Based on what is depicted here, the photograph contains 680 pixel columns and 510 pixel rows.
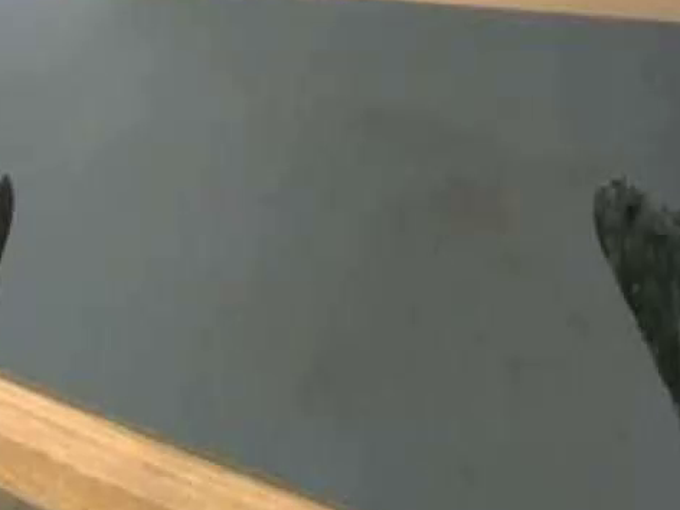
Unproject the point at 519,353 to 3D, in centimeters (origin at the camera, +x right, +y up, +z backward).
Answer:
(6.0, -2.5, -25.3)

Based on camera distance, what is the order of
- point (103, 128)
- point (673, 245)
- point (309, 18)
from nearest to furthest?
1. point (673, 245)
2. point (103, 128)
3. point (309, 18)

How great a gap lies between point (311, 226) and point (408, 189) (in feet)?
0.166

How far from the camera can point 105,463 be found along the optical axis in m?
0.223

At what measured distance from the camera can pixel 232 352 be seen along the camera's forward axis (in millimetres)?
254

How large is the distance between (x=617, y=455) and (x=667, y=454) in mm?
14

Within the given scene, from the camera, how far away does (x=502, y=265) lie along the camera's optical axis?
289 millimetres

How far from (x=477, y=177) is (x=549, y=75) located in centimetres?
11.3

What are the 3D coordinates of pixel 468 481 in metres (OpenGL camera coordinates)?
(0.036, -0.049, -0.213)

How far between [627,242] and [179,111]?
319 millimetres

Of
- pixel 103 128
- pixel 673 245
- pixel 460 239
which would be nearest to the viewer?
pixel 673 245

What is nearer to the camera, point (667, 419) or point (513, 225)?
point (667, 419)

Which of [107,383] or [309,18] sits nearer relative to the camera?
[107,383]

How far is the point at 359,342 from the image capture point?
257 millimetres

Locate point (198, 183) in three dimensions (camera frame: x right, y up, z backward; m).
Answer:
(-0.071, 0.027, -0.343)

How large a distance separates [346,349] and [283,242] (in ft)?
0.207

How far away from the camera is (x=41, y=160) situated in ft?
1.196

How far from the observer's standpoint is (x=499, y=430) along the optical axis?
0.228 metres

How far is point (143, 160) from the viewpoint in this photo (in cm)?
36.2

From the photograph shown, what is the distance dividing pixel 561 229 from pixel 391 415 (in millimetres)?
116

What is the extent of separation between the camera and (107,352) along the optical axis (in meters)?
0.253

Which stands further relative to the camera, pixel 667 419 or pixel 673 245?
pixel 667 419

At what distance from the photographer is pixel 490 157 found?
355 millimetres
